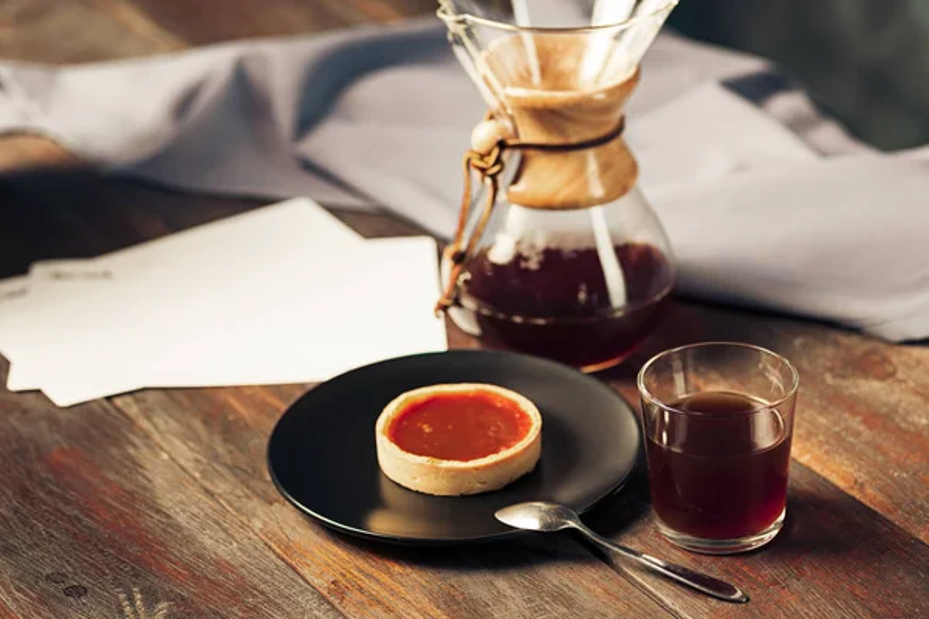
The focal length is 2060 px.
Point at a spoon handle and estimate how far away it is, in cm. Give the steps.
Pixel: (671, 570)
Edge pixels: (575, 526), (747, 601)
Size in the image = √((747 − 575)² + (601 − 526)²) = 188 px
Actual size ≈ 8.7 cm
Distance = focal length × actual size / size in the image = 2060 × 8.7 / 188 = 95.3 cm
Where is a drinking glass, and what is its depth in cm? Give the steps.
Pixel: (719, 443)
Edge pixels: (717, 342), (720, 553)
Size in the image = √((720 − 717)² + (553 − 342)²) = 211 px
Actual size ≈ 10.0 cm
Distance = focal length × actual size / size in the image = 2060 × 10.0 / 211 = 97.6 cm
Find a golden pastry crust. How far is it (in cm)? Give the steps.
Pixel: (457, 469)
Edge pixels: (378, 451), (541, 448)
Size in the image = √((541 − 378)² + (451 − 448)²) = 163 px
Actual size ≈ 8.0 cm
Distance = focal length × actual size / size in the image = 2060 × 8.0 / 163 = 101.1 cm
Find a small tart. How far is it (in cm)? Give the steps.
Pixel: (459, 438)
Edge pixels: (377, 443), (541, 434)
Size in the image = √((541 − 377)² + (443 − 434)²) = 164 px
Actual size ≈ 8.2 cm
Distance = focal length × actual size / size in the image = 2060 × 8.2 / 164 = 103.0 cm
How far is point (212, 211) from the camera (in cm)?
141.6
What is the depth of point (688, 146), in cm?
143.2
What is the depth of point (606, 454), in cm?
104.3
